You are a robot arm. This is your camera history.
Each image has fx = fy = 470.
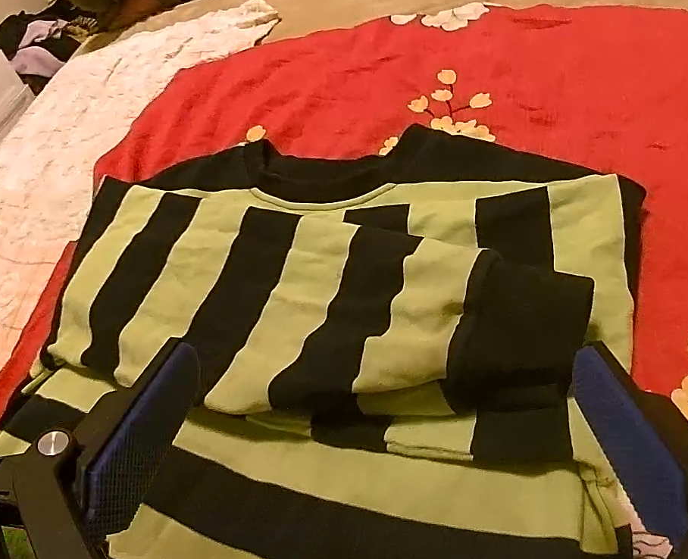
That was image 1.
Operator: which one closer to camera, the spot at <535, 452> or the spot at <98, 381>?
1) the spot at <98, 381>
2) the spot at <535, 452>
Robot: 2
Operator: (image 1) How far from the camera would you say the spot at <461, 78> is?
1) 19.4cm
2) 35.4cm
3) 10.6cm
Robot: 2
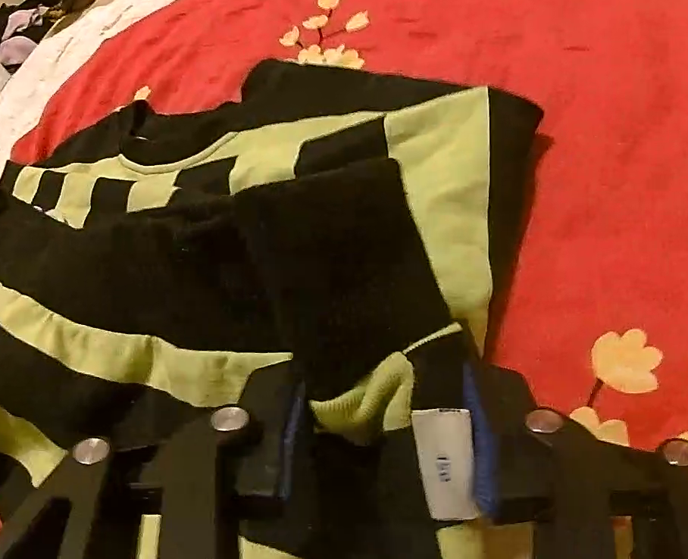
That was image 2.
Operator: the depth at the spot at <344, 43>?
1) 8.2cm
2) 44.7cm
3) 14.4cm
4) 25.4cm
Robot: 4
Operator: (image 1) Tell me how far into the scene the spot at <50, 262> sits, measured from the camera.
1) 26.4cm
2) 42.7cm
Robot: 2
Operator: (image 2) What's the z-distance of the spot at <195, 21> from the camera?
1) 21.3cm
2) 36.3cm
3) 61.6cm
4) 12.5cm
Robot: 2
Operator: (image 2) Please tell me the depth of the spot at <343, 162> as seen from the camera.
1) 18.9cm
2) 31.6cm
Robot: 1
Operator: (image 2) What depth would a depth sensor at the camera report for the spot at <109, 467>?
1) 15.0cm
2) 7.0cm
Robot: 2
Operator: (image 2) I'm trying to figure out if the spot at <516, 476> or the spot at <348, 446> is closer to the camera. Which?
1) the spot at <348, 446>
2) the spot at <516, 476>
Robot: 2
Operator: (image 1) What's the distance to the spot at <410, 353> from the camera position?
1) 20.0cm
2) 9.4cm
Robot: 1
